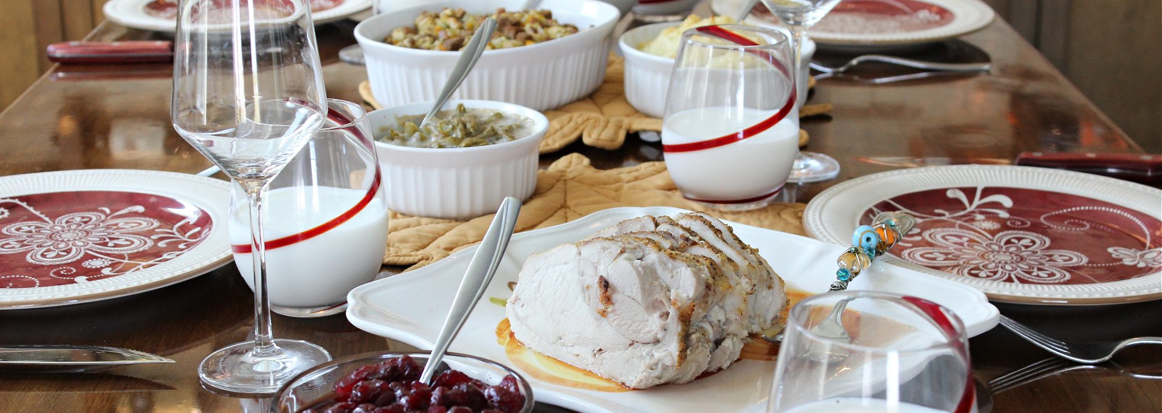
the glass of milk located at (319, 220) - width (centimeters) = 9.0
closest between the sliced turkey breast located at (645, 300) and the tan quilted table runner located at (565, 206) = sliced turkey breast
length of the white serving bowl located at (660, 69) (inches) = 5.8
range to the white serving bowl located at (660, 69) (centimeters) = 122.2
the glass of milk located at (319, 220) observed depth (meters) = 0.868
